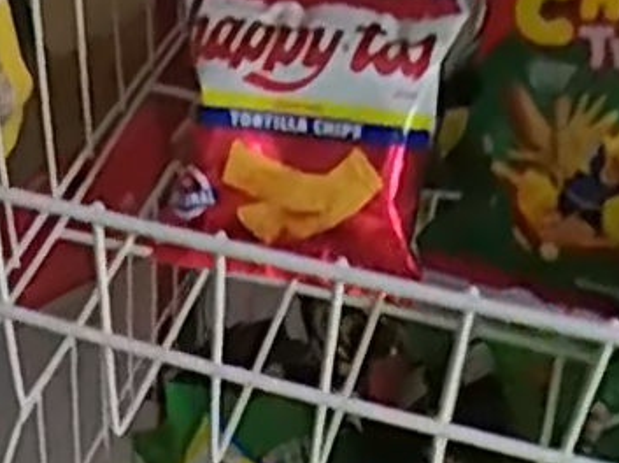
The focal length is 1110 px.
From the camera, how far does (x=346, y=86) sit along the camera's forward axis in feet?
1.597

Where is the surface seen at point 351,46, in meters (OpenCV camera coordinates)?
(0.018, -0.080, 0.487)

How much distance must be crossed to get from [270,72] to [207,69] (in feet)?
0.091

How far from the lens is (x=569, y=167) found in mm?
484

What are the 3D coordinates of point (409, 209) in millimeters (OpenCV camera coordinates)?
(44, -10, 502)

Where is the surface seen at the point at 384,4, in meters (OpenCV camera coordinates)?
(0.033, -0.102, 0.509)

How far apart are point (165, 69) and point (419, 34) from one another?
0.623 ft

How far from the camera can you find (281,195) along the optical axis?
1.622ft

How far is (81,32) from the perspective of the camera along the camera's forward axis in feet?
1.703

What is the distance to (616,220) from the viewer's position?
483mm

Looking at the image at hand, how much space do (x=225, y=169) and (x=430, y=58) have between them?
0.101 metres

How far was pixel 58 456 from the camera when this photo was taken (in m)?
0.650

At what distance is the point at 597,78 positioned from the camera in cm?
49.5

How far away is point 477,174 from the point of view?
527mm

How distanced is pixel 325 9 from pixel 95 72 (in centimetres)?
13.6

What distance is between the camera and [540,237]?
0.490 m
